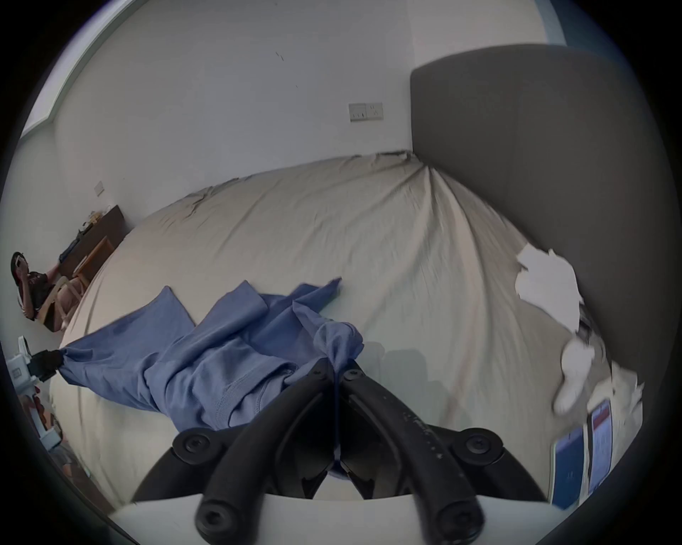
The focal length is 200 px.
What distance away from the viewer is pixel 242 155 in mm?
931

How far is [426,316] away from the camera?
0.27 metres

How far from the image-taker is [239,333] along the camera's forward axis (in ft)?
0.86

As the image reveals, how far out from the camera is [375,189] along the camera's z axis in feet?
1.97

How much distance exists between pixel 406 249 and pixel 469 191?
0.41 meters

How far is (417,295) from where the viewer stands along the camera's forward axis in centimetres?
29.4

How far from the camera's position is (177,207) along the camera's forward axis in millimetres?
911

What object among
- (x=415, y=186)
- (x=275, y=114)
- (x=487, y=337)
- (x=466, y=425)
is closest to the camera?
(x=466, y=425)

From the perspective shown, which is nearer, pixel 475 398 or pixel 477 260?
pixel 475 398

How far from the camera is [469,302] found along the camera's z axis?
0.878 ft

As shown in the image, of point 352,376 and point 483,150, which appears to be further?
point 483,150

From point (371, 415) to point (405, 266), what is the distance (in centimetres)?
30.5

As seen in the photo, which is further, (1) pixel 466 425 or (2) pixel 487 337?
(2) pixel 487 337

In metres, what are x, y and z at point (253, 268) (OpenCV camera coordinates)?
(-0.181, -0.008, 0.391)

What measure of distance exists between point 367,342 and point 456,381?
125 millimetres

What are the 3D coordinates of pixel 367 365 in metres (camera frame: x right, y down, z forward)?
(0.032, 0.114, 0.230)

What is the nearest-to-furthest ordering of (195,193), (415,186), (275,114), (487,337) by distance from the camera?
1. (487,337)
2. (415,186)
3. (275,114)
4. (195,193)

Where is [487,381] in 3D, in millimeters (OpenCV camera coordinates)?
(180, 134, 181)

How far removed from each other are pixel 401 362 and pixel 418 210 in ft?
1.29

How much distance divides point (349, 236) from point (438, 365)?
0.30m

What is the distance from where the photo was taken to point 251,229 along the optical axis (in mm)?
516

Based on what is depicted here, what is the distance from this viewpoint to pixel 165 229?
2.295 feet

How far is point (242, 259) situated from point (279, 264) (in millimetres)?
107
